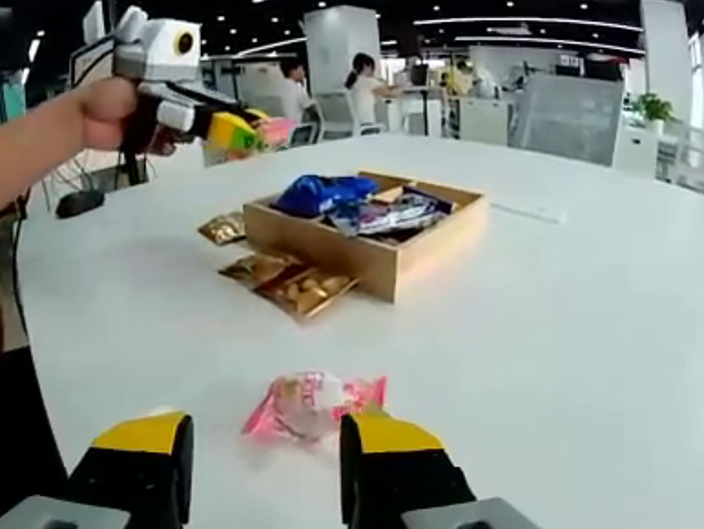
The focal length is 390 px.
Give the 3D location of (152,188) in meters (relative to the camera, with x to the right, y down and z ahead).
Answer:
(-0.393, -0.151, 0.678)

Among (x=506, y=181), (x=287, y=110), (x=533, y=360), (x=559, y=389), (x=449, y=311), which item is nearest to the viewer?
(x=559, y=389)

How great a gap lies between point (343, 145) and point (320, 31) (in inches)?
195.89

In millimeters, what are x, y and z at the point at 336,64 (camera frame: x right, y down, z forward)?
(-119, -2940, 5148)

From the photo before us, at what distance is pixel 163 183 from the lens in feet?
2.329

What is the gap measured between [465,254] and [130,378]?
327mm

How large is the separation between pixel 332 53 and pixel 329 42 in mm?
180

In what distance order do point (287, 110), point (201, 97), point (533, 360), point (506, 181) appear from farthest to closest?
point (287, 110) > point (506, 181) > point (201, 97) > point (533, 360)

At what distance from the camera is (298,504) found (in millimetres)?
148

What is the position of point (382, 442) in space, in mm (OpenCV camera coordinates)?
(10, 48, 96)

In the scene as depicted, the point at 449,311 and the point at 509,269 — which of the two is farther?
the point at 509,269

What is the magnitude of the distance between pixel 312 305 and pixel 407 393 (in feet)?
0.346

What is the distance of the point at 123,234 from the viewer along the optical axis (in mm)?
449

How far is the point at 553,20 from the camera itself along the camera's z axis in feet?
15.433

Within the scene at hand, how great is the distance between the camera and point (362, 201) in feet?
1.237

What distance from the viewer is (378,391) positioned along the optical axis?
0.637 ft

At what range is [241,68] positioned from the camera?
4673mm

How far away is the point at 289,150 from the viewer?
39.30 inches

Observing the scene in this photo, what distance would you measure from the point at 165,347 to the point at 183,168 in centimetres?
209.6

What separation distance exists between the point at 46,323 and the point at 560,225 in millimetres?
596

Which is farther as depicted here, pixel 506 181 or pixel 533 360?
pixel 506 181

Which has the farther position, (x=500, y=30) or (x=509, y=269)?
(x=500, y=30)

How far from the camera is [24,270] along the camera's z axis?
0.340m
